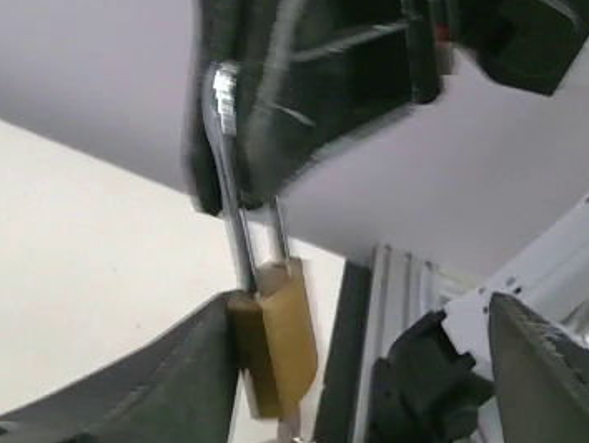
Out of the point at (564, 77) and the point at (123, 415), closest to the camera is the point at (123, 415).
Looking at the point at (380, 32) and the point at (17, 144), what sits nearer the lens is the point at (380, 32).
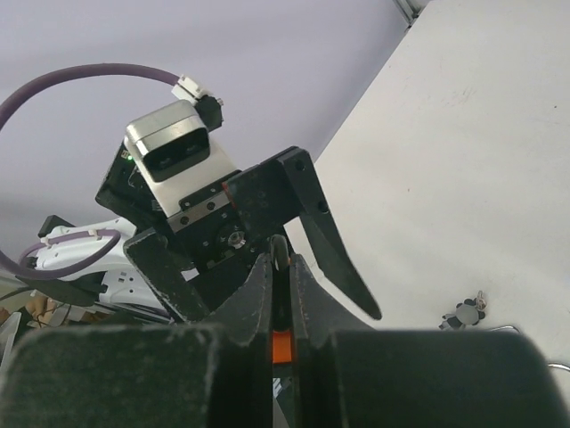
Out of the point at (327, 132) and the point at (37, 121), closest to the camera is the point at (37, 121).
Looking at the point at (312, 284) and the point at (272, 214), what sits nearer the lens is the point at (312, 284).
